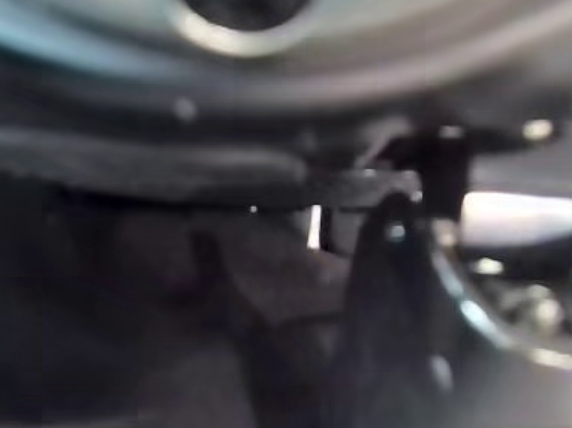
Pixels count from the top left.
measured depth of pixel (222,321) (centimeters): 9.4
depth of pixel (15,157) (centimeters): 6.2
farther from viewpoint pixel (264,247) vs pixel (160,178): pixel (264,247)
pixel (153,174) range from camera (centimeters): 6.6
